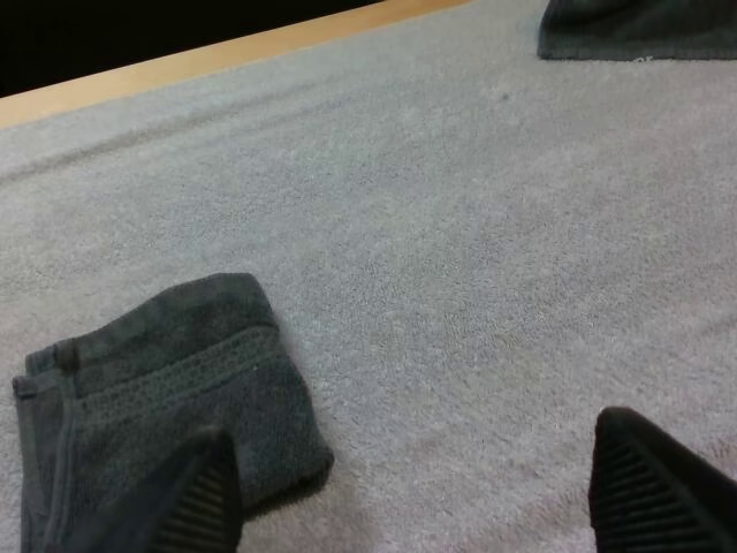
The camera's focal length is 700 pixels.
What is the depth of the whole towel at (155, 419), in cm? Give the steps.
Actual span ≈ 13.7 cm
Endpoints: (23, 471), (294, 366)
Span in the image = √((294 - 23)² + (471 - 366)²) = 291 px
Distance = focal length · actual span / span in the image = 700 · 13.7 / 291 = 33.0 cm
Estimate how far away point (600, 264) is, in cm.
41.7
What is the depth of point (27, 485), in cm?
33.3
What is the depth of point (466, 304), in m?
0.404
